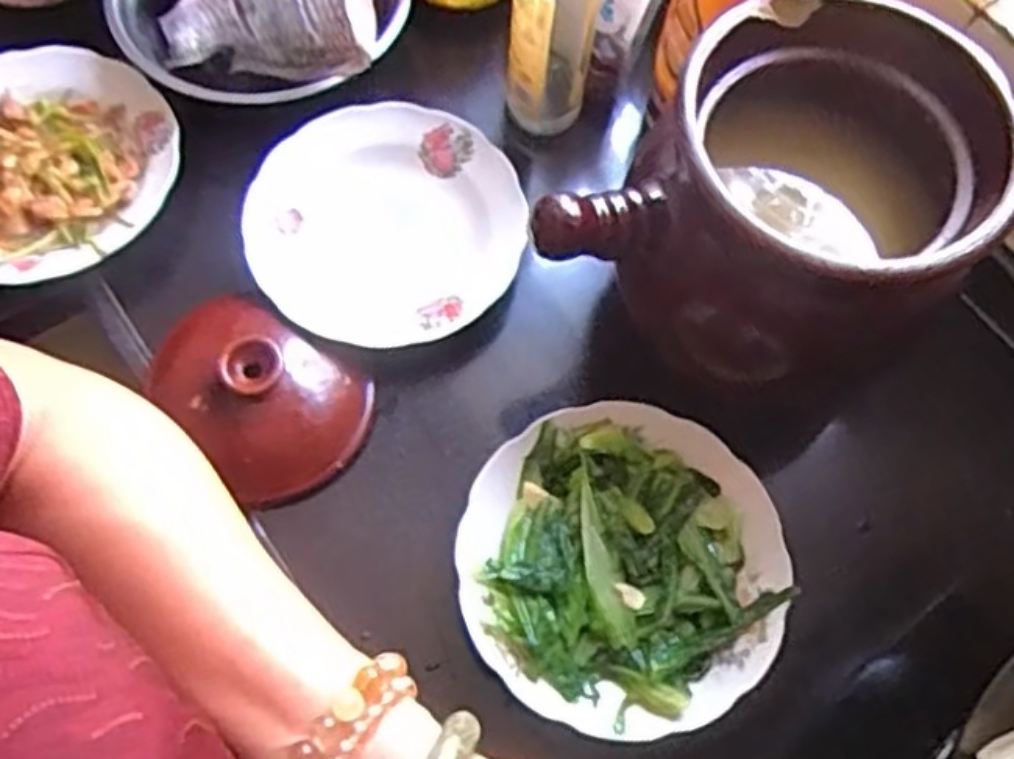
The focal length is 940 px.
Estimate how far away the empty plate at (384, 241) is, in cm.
68.1
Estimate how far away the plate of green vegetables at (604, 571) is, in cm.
58.8
